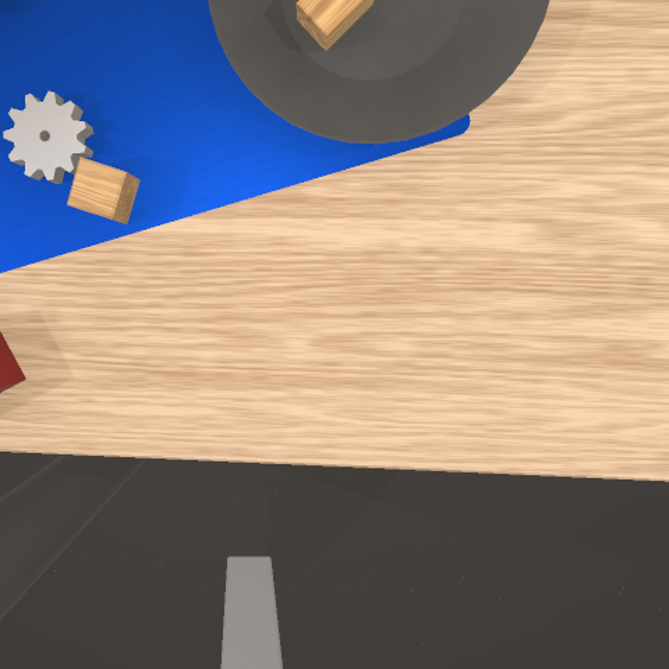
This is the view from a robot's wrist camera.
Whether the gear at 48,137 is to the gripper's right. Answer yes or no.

no

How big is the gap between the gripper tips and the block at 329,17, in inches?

I estimate 11.5 in.

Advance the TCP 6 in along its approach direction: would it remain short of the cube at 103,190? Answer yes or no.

yes

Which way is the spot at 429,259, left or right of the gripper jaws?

Right, I think.

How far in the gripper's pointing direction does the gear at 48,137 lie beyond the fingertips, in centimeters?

27.5 cm in the pointing direction.

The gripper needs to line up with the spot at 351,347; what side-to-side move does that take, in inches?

3.6 in right or so.

